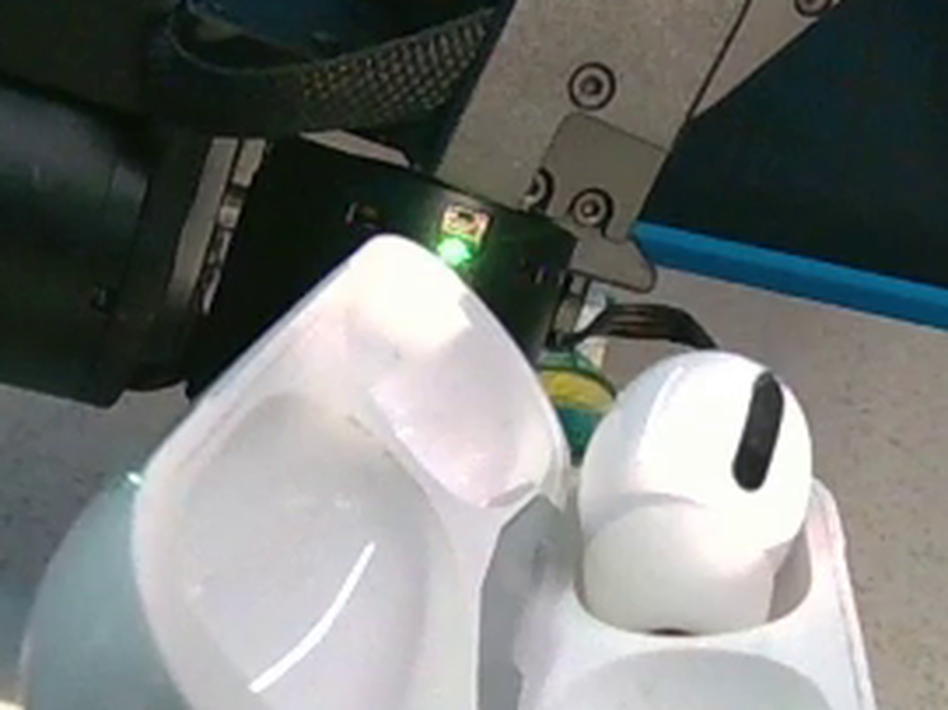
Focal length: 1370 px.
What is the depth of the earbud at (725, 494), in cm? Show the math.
True span ~ 1.5 cm
Opposite edges: (578, 494), (809, 494)
Apparent span = 809 - 578 = 231 px
Depth = focal length * true span / apparent span = 1370 * 1.5 / 231 = 8.9 cm
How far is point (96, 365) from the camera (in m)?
0.199
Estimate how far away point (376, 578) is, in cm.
6.6
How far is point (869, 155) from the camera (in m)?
0.728
